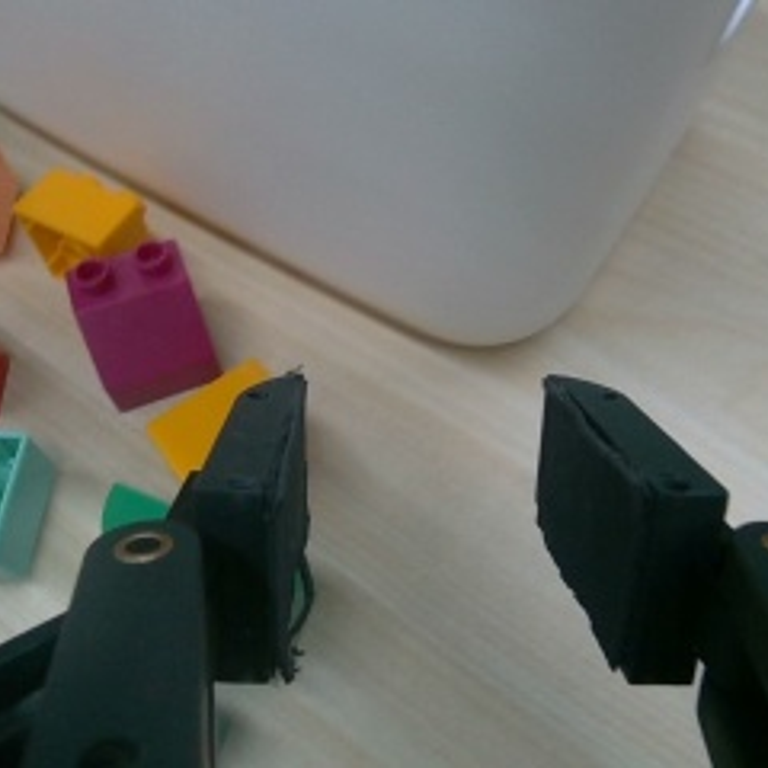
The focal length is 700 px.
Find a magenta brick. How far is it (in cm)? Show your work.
Position in the image: (142, 318)
Opposite edges: (119, 257), (165, 396)
Size in pixels = √((165 − 119)² + (396 − 257)²) = 146 px
Actual size ≈ 4.0 cm
Distance = focal length × actual size ÷ size in pixels = 700 × 4.0 ÷ 146 = 19.2 cm
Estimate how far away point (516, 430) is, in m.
0.196
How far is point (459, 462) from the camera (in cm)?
19.1
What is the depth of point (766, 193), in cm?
24.1
